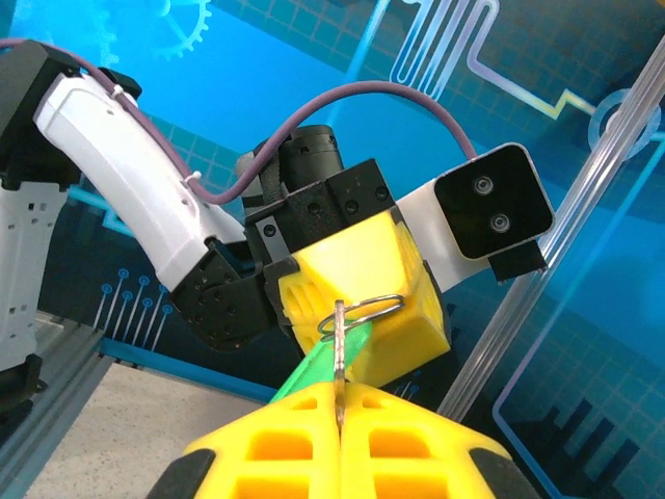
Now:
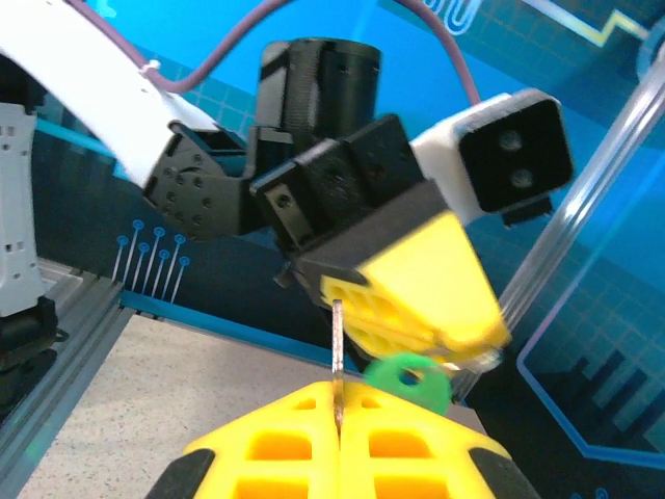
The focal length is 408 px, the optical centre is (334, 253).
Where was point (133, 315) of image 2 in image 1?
[112, 364]
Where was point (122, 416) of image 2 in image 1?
[96, 469]
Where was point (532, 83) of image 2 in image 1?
hidden
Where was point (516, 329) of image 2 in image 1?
[492, 377]
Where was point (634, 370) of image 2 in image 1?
[600, 419]
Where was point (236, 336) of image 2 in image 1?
[215, 385]
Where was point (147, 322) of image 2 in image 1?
[126, 371]
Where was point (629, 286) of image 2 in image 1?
[592, 336]
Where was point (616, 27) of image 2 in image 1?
[567, 103]
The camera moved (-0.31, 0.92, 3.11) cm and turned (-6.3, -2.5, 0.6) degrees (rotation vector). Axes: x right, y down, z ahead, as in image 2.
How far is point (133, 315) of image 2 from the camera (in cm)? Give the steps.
Same point in image 1: (112, 364)
Lens distortion: small
Without the rotation = (112, 364) rotated by (6.3, 2.5, -0.6) degrees = (140, 317)
Shift in x = 140 - 133 = 7 px, too small to triangulate
Estimated depth: about 68.7 cm
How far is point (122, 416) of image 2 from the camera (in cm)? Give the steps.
Same point in image 1: (96, 469)
Lens distortion: small
Without the rotation = (96, 469) rotated by (6.3, 2.5, -0.6) degrees = (132, 413)
Shift in x = 132 - 122 = 10 px
Pixels from centre = 132 - 334 = -202 px
Depth = (focal length * move right - pixels from centre * move ahead) / shift = (408 * (-0.31) - (-202) * 3.11) / 10 = (-126.48 - (-628.22)) / 10 = 501.74 / 10 = 50.2 cm
